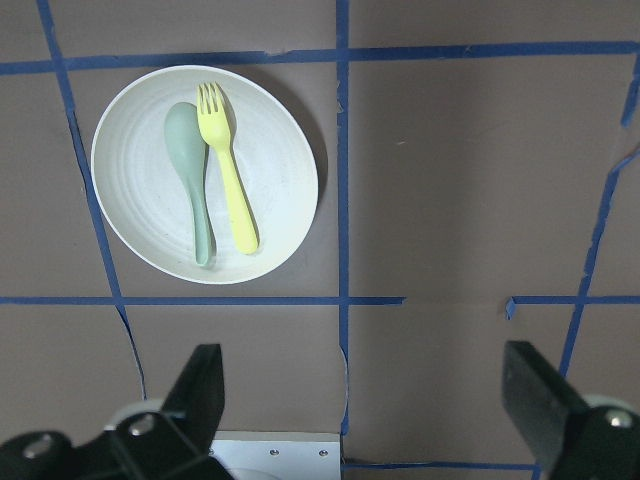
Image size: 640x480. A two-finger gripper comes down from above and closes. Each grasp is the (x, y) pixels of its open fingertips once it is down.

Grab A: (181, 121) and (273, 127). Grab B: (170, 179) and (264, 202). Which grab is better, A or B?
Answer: B

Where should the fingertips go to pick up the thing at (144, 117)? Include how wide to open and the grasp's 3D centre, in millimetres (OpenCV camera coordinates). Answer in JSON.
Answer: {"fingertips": [[167, 173], [254, 179]], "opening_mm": 80, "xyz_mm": [-107, -57, 429]}

